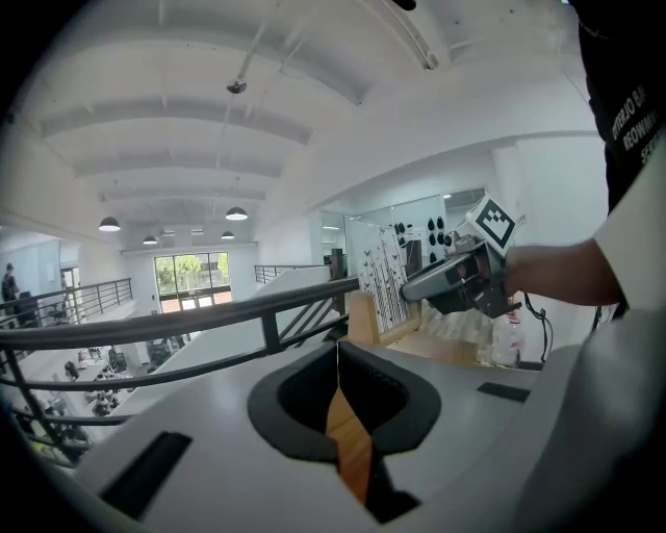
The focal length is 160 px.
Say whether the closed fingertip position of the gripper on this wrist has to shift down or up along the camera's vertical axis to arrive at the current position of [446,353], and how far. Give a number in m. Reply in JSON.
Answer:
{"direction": "down", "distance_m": 0.322}

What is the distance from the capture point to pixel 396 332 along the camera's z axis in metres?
0.177

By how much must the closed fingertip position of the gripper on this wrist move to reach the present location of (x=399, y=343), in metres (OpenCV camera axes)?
(0.300, 0.322, 0.574)

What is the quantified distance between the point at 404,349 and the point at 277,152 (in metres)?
4.328

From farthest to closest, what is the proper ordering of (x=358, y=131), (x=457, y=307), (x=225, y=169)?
(x=225, y=169), (x=358, y=131), (x=457, y=307)

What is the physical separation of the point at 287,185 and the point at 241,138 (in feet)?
5.085

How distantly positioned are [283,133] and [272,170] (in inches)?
59.07

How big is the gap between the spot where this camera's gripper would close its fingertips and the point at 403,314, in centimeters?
11.5

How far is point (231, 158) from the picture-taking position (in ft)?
9.721

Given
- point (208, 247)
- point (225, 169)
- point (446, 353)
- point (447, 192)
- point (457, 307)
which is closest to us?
point (457, 307)

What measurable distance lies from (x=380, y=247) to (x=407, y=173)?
7.721ft

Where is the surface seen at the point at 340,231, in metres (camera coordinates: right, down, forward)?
(0.171, -0.994, 4.560)

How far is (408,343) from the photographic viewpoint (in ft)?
2.198

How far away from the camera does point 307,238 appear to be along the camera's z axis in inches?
142.85

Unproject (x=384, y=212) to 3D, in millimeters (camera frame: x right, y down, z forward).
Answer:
(1312, -1394, 3960)

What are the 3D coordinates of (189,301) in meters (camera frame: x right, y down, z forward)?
(-5.724, 1.426, 4.838)

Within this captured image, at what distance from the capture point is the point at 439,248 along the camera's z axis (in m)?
3.020

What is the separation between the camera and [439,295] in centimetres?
20.7

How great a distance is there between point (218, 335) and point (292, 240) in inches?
117.04

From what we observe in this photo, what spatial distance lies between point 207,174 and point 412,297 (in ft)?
16.574

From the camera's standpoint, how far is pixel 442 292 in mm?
170

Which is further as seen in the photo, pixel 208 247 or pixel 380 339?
pixel 208 247

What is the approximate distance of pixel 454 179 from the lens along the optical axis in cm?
207.7

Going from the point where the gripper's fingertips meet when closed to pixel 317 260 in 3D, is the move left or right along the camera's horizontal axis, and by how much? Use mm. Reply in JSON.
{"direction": "left", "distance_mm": 418}

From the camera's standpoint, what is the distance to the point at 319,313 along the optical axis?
8.385 ft

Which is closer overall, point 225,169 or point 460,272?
point 460,272

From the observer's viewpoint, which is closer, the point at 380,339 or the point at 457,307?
the point at 380,339
